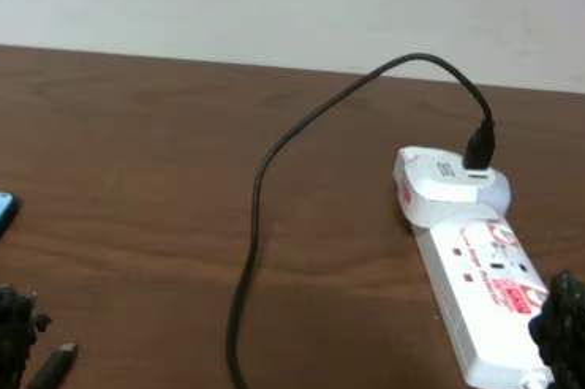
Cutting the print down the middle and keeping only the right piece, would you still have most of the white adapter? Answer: yes
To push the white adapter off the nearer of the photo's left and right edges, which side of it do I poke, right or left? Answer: left
